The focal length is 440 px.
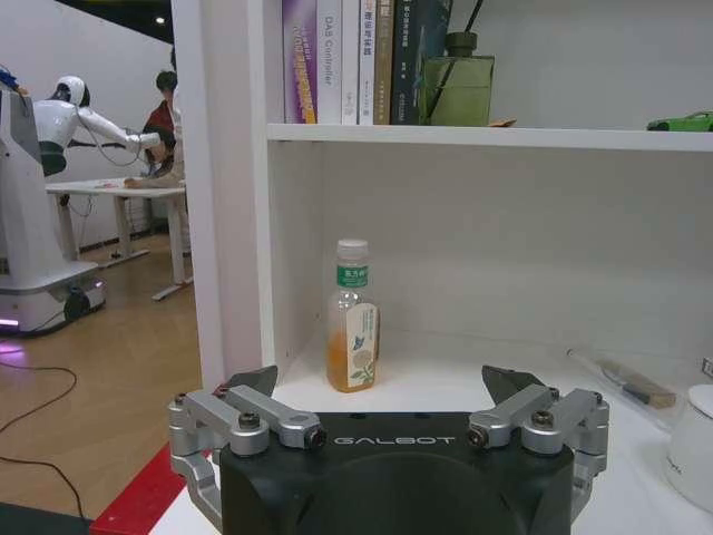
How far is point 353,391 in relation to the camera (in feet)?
1.96

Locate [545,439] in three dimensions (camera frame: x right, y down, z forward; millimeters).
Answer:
(57, 50, 132)

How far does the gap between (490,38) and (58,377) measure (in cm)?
229.2

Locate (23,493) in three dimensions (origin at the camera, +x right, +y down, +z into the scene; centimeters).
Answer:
(-105.7, 69.3, 137.8)

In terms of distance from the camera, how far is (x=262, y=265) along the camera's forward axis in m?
0.55

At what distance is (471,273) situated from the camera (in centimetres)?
74.7

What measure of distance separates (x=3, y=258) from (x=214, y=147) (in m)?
2.26

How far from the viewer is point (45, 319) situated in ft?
7.99

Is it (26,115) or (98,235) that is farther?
(98,235)

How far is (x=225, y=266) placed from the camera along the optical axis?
0.84 meters

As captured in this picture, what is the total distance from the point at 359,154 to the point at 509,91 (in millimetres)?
250

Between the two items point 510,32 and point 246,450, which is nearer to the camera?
point 246,450

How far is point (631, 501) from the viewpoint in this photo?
16.16 inches

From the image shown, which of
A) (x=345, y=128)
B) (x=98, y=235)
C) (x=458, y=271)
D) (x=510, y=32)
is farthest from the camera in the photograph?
(x=98, y=235)

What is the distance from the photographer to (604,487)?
0.42 metres

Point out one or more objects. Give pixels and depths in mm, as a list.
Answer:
- drink bottle [352,317]: 561 mm
- tiny green toy [680,120]: 491 mm

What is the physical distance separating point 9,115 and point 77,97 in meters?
0.61

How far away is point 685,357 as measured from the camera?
71.4 centimetres
